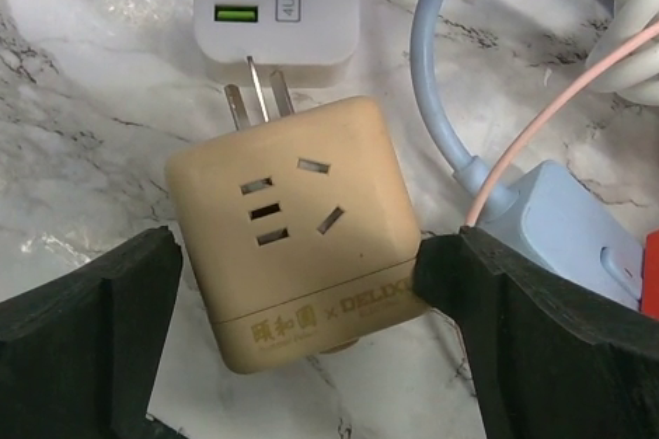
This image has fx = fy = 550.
In camera-relative terms, what left/right, up/down and forward/back movement carries the beige cube plug adapter @ x=300, y=233 to the position of the white plug @ x=272, y=6?
Answer:
left: 1.0 centimeters; up: 6.3 centimeters; forward: 3.0 centimeters
Is the beige cube plug adapter wider than what fits between fingers that open to 7 centimeters?
Answer:
nope
